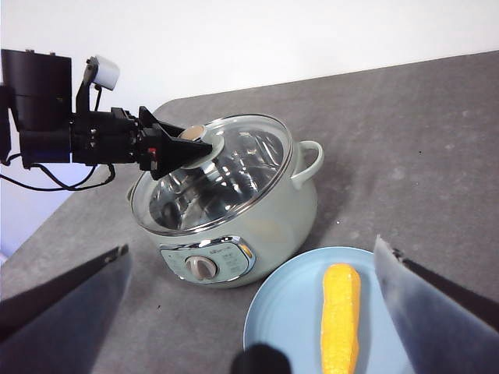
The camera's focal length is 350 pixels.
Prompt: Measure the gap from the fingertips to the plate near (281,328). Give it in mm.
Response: 316

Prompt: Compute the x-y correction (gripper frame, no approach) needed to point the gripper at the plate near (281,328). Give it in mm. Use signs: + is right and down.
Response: [30, 234]

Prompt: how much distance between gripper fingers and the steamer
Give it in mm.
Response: 269

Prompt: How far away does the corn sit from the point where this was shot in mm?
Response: 364

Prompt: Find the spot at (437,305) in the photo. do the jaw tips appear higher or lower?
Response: higher

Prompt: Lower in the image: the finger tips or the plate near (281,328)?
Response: the plate near (281,328)

